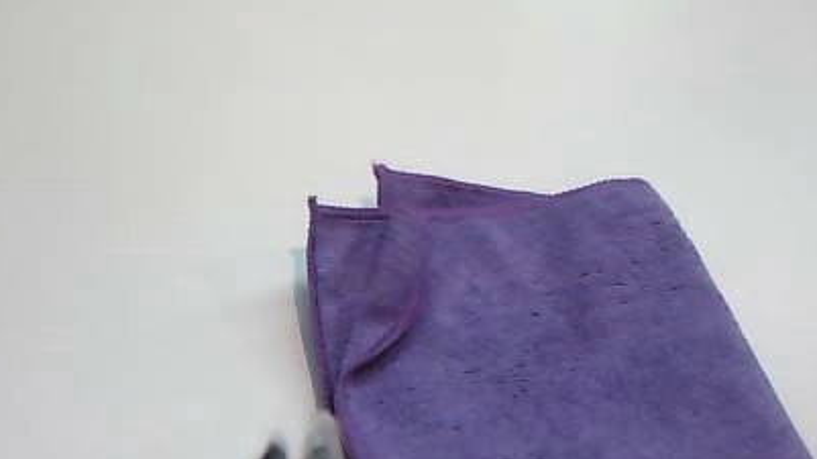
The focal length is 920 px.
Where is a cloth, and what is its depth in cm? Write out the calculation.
Position in the image: (551, 364)
Edges: (318, 398), (737, 323)
Apparent size = √((737 - 318)² + (398 - 323)²) = 426 px
Physical size ≈ 15.8 cm
Distance from the camera = focal length × physical size / apparent size = 920 × 15.8 / 426 = 34.1 cm
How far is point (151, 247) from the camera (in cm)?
36.2
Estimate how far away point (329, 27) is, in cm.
49.9
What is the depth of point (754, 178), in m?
0.451
